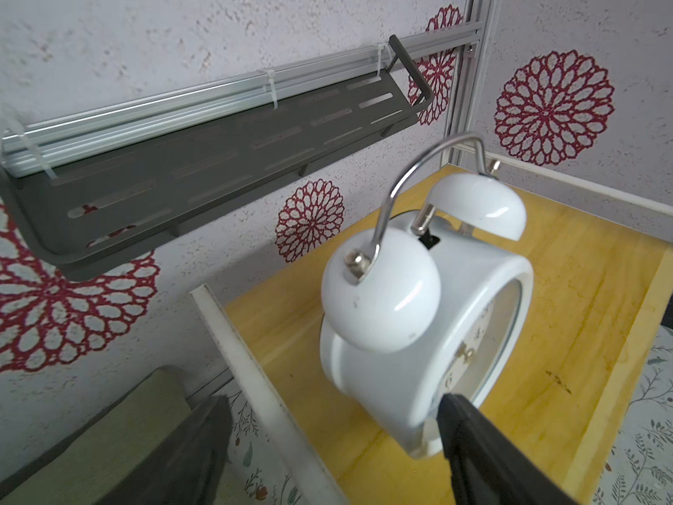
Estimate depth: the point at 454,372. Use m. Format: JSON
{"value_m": 0.125}
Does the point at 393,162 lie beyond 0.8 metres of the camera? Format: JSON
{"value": false}
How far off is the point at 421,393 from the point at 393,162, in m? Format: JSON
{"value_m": 0.547}
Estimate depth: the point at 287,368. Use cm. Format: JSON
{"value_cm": 16.2}
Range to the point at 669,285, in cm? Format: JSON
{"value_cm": 17.8}
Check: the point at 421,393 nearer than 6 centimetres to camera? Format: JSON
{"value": false}
